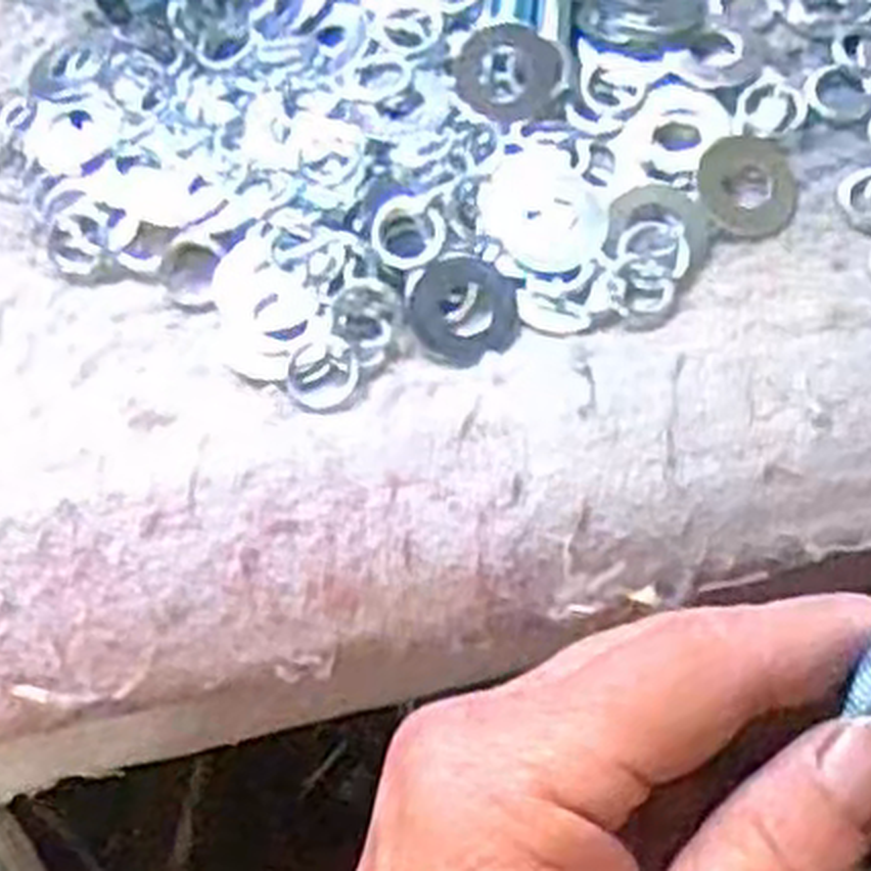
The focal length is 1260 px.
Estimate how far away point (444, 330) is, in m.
0.239
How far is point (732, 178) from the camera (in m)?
0.253
